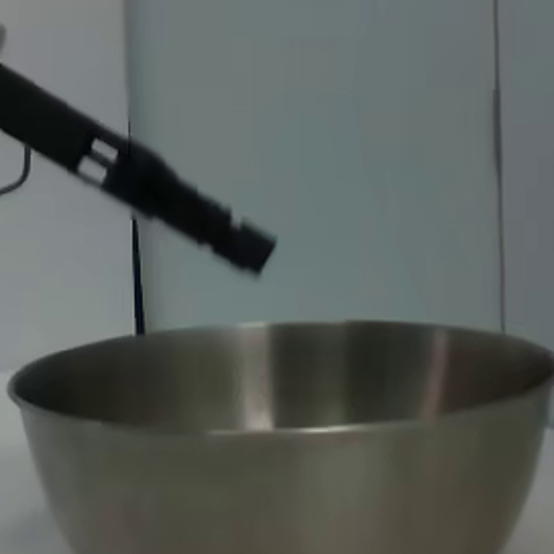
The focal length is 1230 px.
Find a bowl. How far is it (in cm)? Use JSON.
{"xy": [259, 481], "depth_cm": 39.9}
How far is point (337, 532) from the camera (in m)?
0.41
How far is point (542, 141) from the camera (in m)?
0.70
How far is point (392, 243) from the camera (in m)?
0.81
